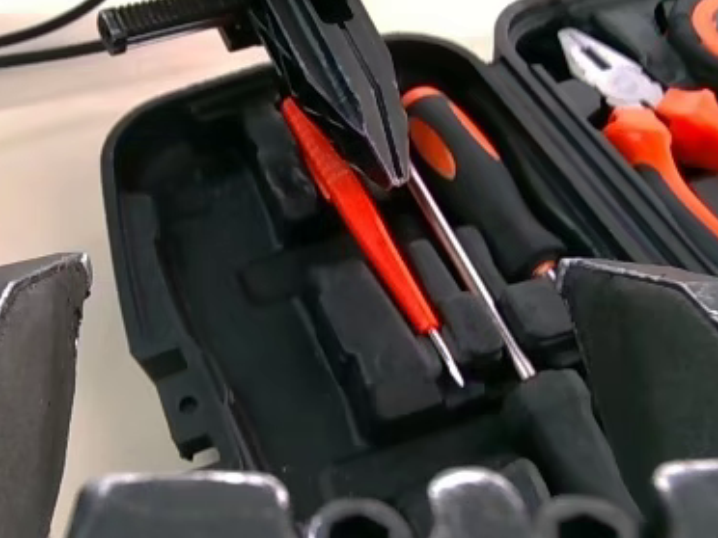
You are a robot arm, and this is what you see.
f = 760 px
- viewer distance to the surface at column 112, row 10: 8.6 in
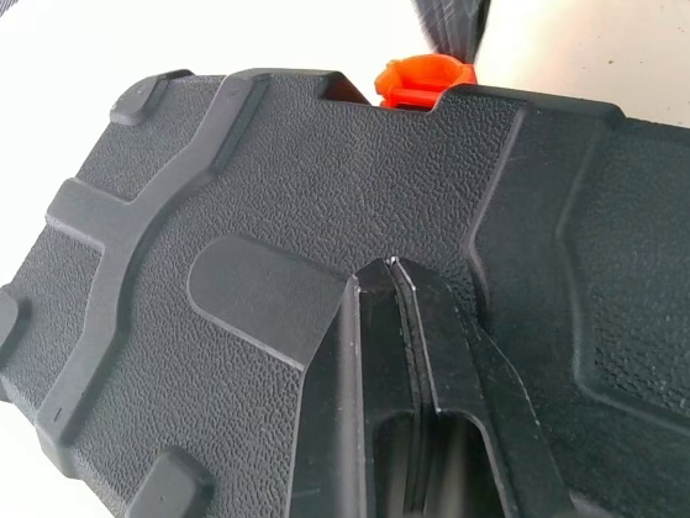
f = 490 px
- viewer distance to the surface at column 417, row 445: 2.4 in
